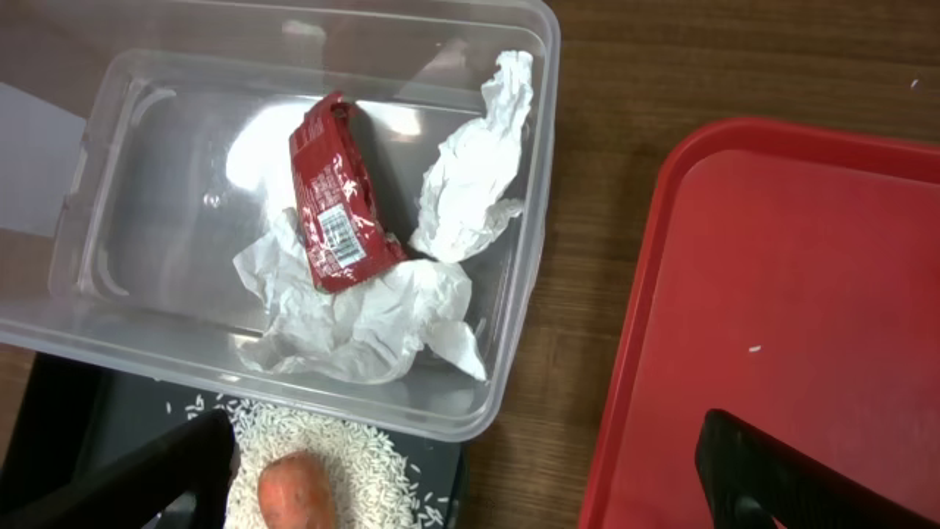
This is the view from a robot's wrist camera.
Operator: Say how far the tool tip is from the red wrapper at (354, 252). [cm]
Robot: Close to 18 centimetres.
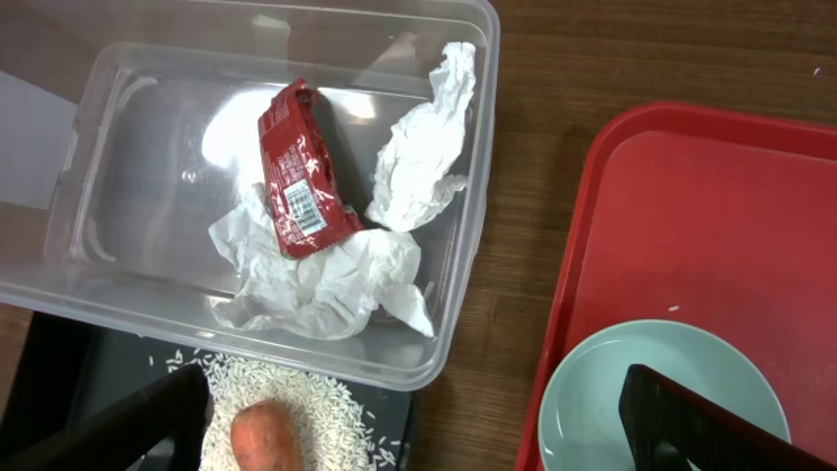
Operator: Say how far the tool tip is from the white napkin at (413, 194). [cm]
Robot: Close to 17 centimetres.
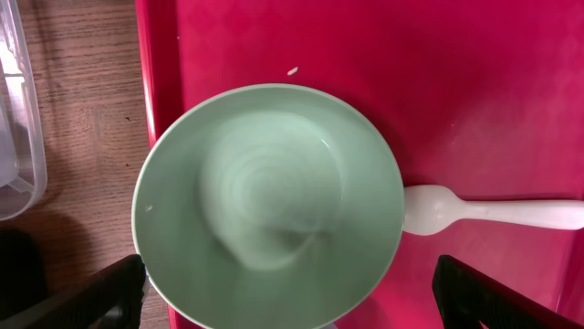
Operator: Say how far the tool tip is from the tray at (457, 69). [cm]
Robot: Close to 16 centimetres.
